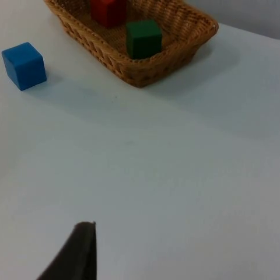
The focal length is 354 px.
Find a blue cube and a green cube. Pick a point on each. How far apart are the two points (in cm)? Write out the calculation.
Blue cube: at (24, 65), depth ≈ 56.0 cm
Green cube: at (143, 38), depth ≈ 57.8 cm
Offset across the image ≈ 19.4 cm
Depth offset = 57.8 - 56.0 = 1.8 cm
Distance = √(offset across the image² + depth offset²) = √(19.4² + 1.8²) = 19.5 cm
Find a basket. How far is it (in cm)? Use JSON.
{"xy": [157, 68], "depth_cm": 56.5}
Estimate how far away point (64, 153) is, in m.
0.501
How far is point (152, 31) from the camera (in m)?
0.585
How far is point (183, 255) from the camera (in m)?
0.404
